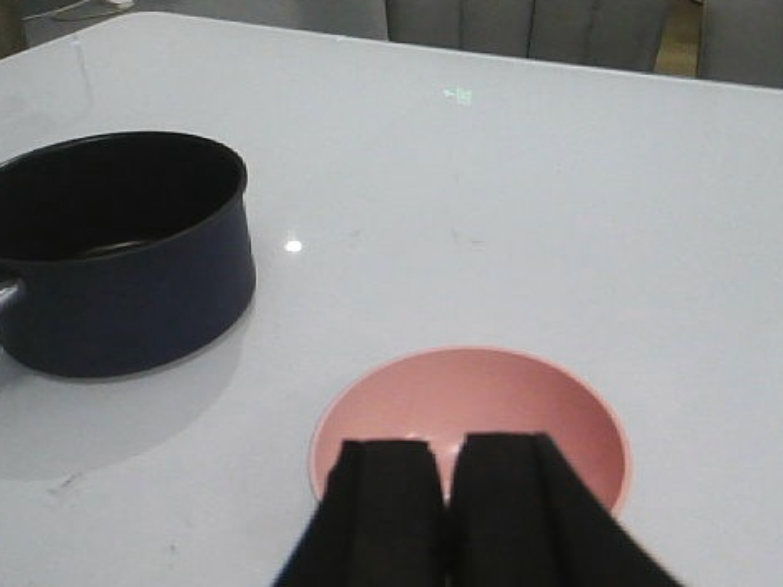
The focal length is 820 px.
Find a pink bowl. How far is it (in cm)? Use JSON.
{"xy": [441, 394], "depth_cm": 40.3}
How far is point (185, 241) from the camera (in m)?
0.45
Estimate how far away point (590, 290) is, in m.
0.55
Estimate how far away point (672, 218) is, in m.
0.62
